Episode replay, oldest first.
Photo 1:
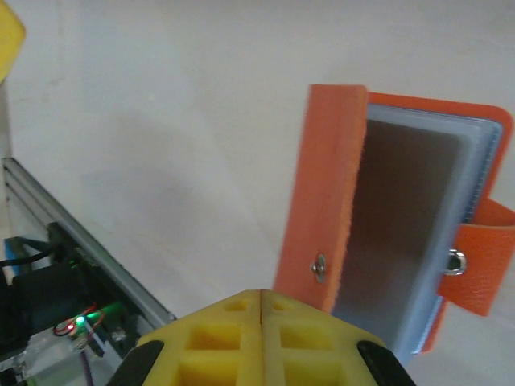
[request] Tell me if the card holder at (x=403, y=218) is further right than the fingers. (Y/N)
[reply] Y
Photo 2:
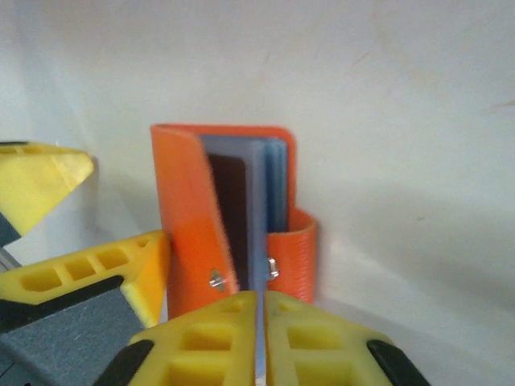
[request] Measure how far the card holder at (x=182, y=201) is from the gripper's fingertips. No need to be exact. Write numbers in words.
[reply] six centimetres
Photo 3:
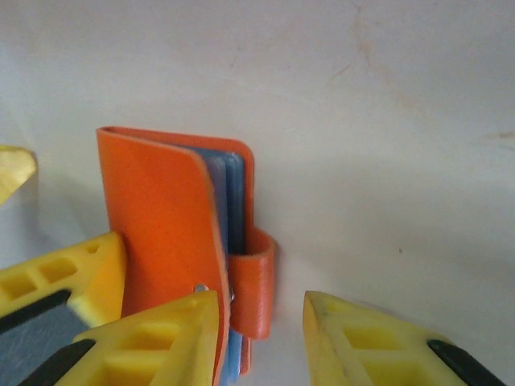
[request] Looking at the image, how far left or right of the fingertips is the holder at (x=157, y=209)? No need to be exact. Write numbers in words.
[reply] left four centimetres
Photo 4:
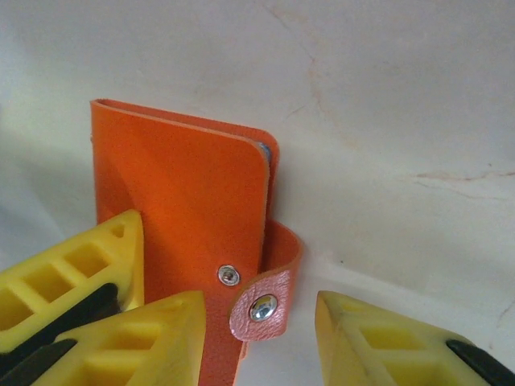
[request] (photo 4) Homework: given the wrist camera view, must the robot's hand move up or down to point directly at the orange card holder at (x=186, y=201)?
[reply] up
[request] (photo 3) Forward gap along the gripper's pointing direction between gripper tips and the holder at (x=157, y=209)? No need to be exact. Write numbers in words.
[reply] three centimetres
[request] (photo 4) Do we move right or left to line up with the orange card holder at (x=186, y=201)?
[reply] left
